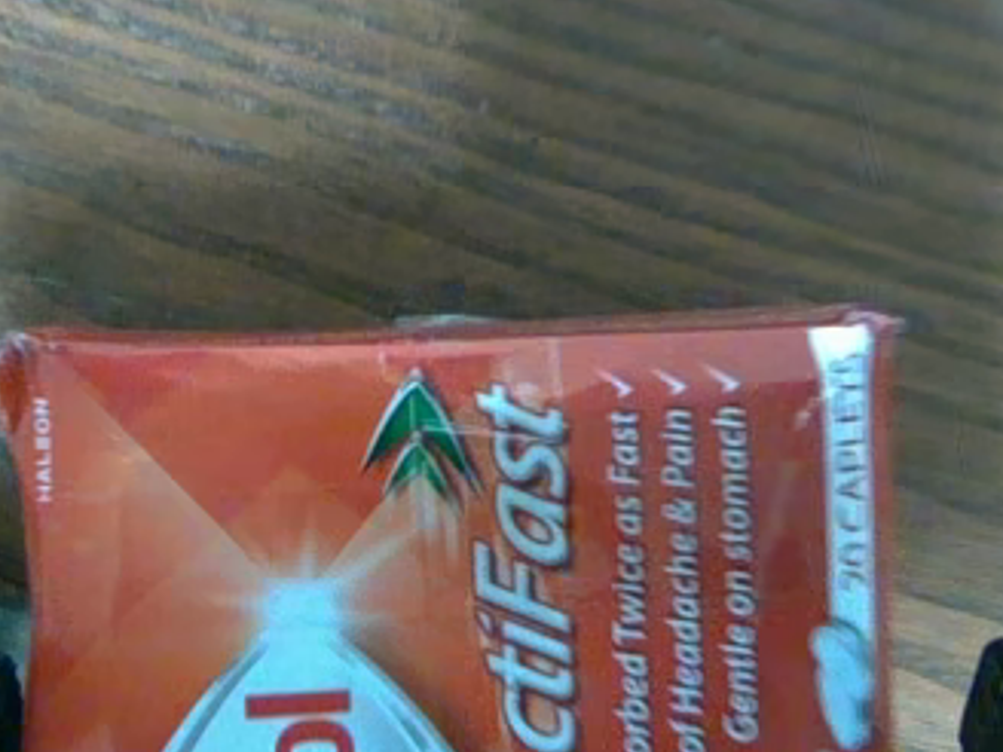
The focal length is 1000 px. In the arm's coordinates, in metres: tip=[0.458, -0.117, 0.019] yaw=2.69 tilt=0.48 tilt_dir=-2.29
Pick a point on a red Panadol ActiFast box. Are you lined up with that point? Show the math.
Red Panadol ActiFast box: at (451, 564)
Spot straight below the gripper: (461, 700)
Offset right in the picture: about -0.002 m
Offset up in the picture: about 0.015 m
Picture right, in the arm's axes = (cos(yaw), sin(yaw)) = (cos(2.69), sin(2.69)) = (-0.900, 0.436)
Picture up, in the arm's axes = (-sin(yaw), cos(yaw)) = (-0.436, -0.900)
Move = offset right * picture right + offset up * picture up = -0.002 * (-0.900, 0.436) + 0.015 * (-0.436, -0.900) = (-0.005, -0.014) m
New position = tip + move = (0.458, -0.117) + (-0.005, -0.014) = (0.453, -0.131) m
Distance to move = sqrt((-0.005)^2 + (-0.014)^2) = 0.015 m
Lined up (within 0.02 m)? 0.015 < 0.02, so yes
